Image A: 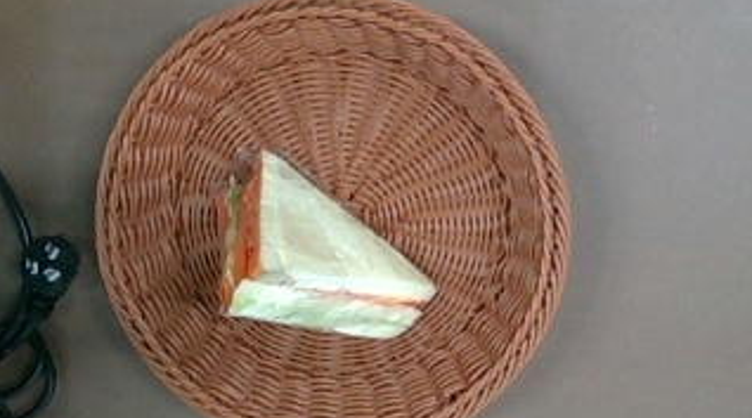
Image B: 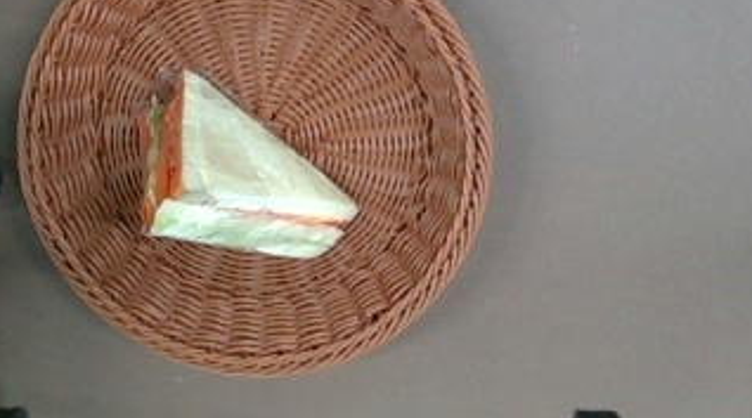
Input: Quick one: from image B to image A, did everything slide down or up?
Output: down
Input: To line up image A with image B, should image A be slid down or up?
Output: up
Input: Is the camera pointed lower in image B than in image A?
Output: yes
